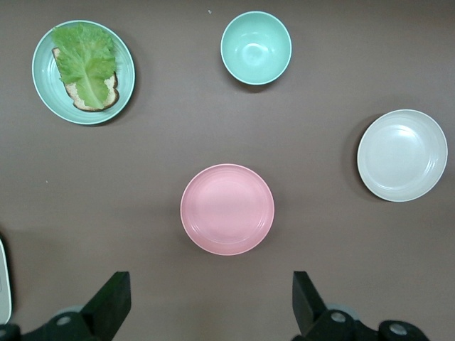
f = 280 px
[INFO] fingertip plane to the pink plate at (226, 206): 43.3 centimetres
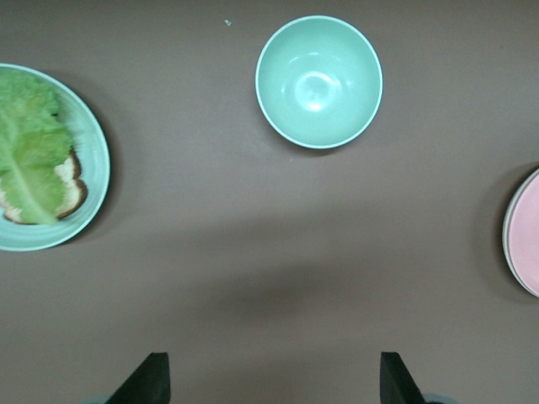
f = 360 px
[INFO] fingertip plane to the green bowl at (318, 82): 26.6 centimetres
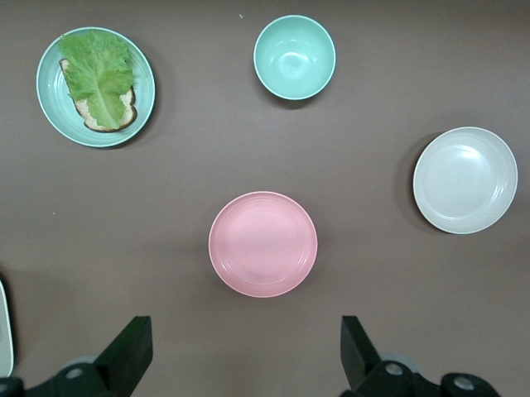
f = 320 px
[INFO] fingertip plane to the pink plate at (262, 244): 43.7 centimetres
